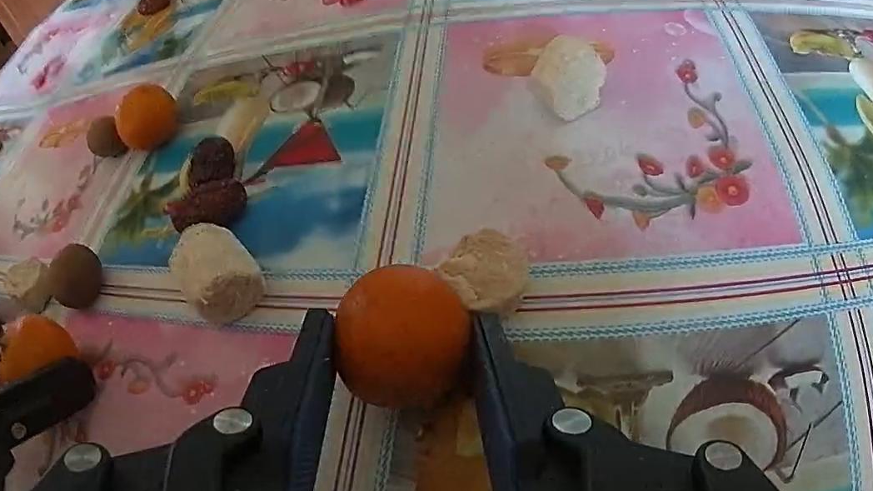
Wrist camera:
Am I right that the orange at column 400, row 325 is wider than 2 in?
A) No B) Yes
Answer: A) No
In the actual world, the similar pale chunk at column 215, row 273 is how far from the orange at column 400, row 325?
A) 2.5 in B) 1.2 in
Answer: A) 2.5 in
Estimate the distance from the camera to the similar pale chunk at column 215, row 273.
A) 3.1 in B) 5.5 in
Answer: B) 5.5 in
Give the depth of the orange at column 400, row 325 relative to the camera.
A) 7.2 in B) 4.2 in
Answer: B) 4.2 in
